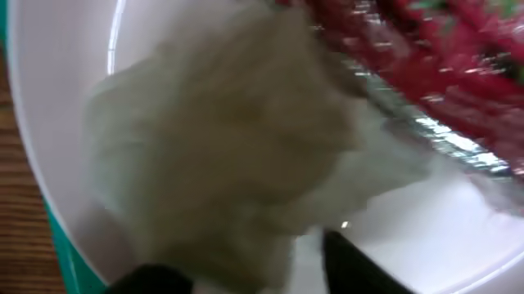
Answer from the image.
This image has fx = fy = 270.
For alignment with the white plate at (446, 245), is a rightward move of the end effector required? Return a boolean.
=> true
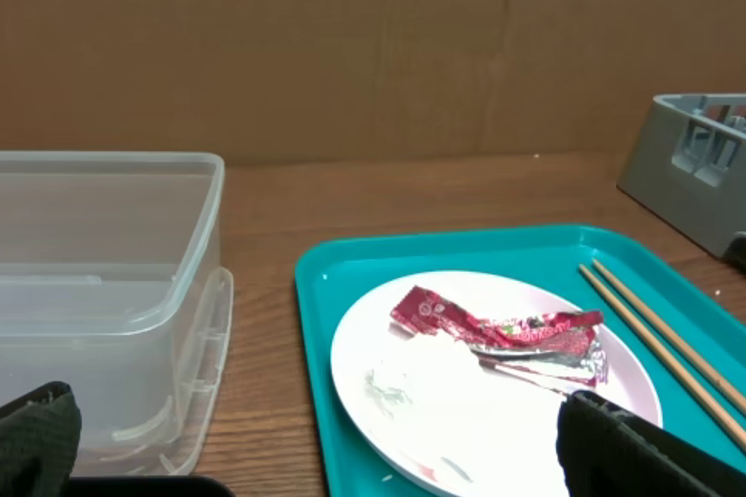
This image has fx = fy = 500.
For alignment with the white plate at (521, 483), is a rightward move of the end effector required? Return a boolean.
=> true
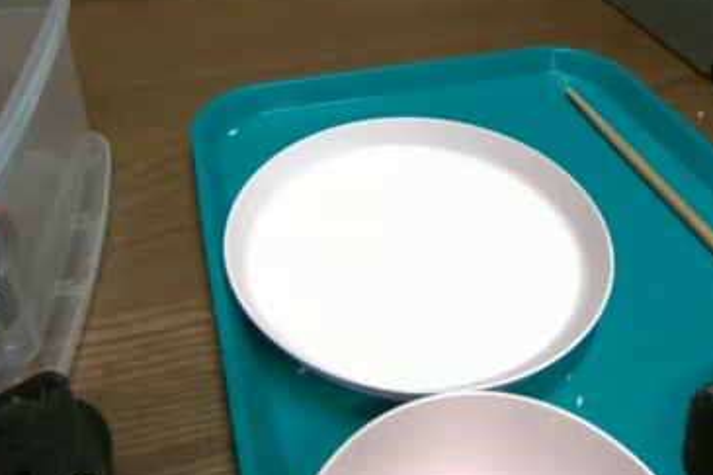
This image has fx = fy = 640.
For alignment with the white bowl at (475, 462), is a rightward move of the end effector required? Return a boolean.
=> true
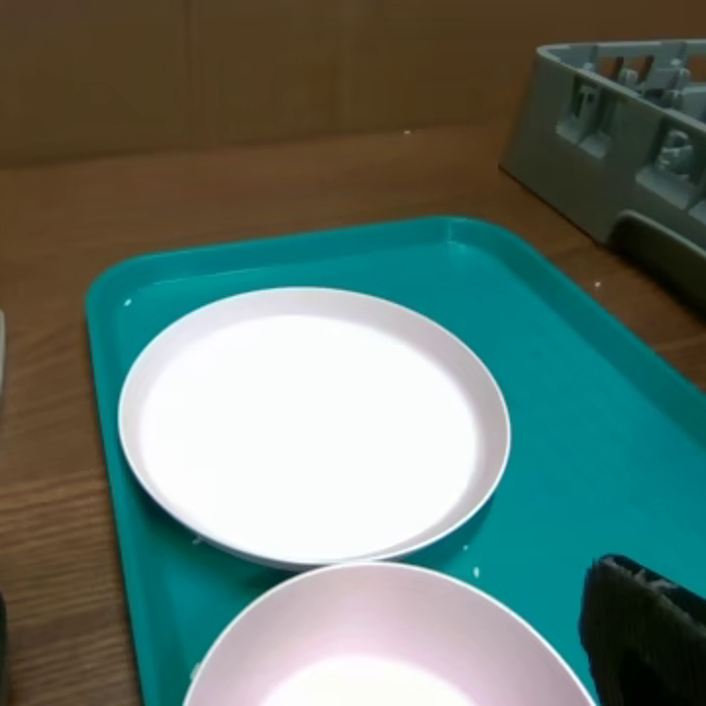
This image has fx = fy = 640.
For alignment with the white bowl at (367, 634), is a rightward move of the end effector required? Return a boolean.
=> true
